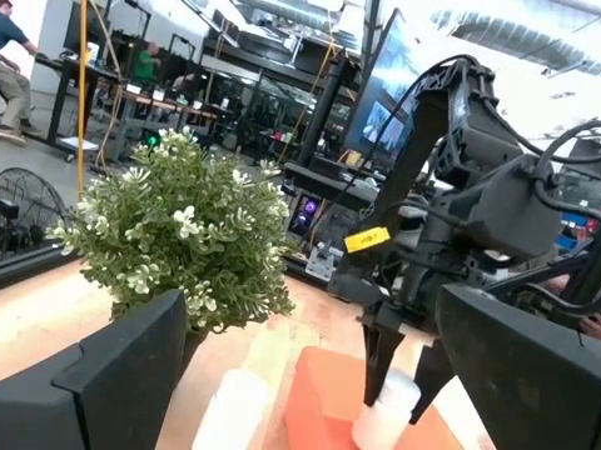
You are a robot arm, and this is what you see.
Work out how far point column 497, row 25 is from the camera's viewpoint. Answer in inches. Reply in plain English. Along the camera's viewing axis, point column 497, row 25 is 144.9 in out.
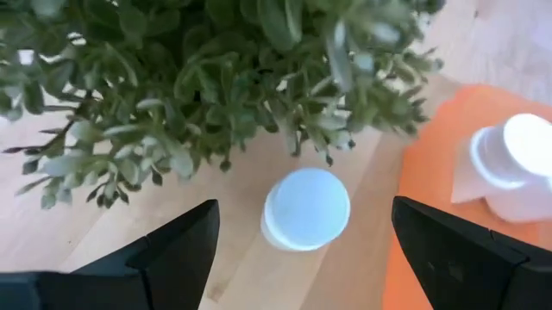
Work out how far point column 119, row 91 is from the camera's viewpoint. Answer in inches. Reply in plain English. Along the camera's viewing axis, point column 119, row 91 is 2.7 in out.
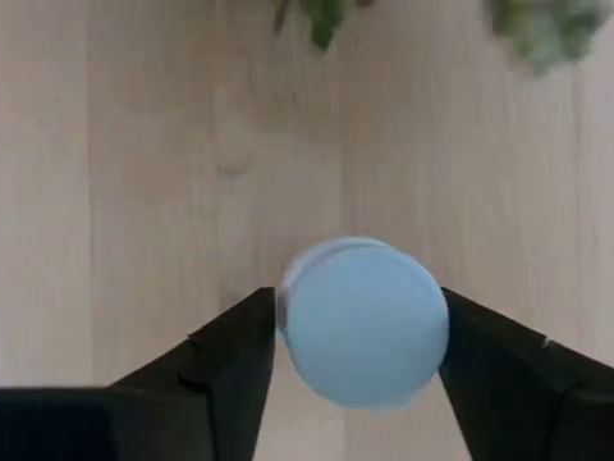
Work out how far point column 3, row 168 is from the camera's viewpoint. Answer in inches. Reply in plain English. Along the camera's viewing axis, point column 3, row 168 is 6.0 in out.
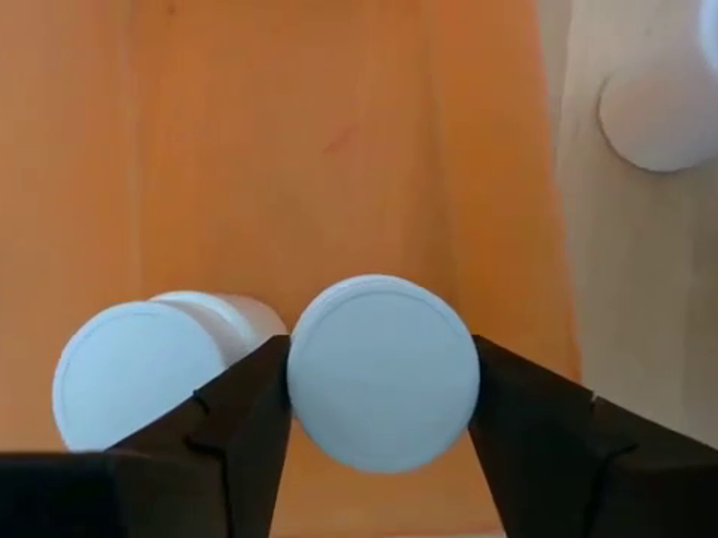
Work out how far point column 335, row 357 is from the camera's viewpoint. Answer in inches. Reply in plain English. Along the camera's viewing axis, point column 335, row 357 is 3.6 in out.
